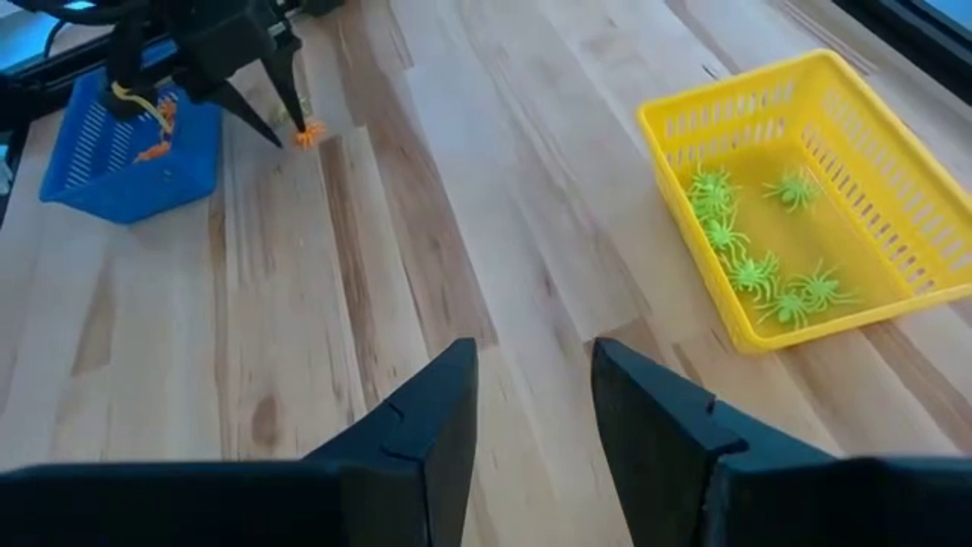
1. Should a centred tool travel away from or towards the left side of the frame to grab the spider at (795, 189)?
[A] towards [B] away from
[B] away from
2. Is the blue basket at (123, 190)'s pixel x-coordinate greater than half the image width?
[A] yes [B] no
[B] no
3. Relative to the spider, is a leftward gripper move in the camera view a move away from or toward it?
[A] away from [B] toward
[A] away from
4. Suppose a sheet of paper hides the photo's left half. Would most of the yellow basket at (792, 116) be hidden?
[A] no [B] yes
[A] no
